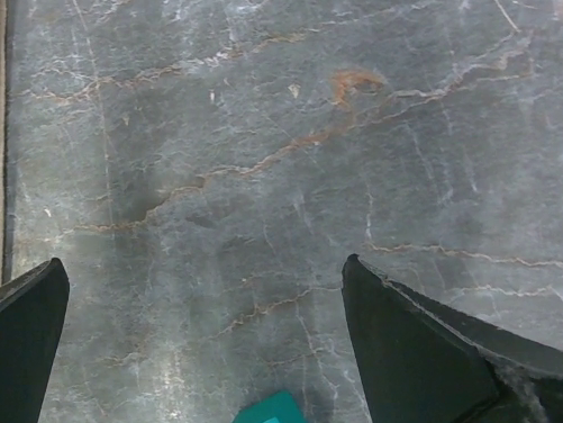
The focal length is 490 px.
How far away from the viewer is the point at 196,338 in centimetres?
20.4

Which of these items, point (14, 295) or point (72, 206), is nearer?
point (14, 295)

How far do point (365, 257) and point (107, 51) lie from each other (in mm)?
138

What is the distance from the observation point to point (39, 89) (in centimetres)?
20.9

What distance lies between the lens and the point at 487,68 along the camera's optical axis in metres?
0.182

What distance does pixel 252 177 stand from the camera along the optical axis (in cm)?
19.6

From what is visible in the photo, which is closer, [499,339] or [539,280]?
[499,339]

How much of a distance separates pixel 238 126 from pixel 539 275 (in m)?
0.121

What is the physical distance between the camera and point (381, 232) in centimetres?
19.0

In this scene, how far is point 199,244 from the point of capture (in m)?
0.202

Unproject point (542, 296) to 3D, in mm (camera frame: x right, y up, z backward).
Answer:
(90, -30, -184)

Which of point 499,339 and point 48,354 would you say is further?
point 48,354

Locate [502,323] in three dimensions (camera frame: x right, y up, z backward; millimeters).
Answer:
(78, -40, -186)

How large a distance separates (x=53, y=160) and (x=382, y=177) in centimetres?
14.3

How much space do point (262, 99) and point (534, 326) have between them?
12.8cm

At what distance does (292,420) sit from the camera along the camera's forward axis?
0.186 meters

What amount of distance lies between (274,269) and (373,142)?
62 millimetres

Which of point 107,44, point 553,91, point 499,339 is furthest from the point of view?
point 107,44

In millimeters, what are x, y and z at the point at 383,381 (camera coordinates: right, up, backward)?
(24, -40, -120)

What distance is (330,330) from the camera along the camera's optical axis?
0.195m

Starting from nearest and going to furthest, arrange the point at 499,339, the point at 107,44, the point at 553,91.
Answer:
the point at 499,339, the point at 553,91, the point at 107,44

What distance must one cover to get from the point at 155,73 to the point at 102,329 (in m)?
0.116

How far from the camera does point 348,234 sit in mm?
192
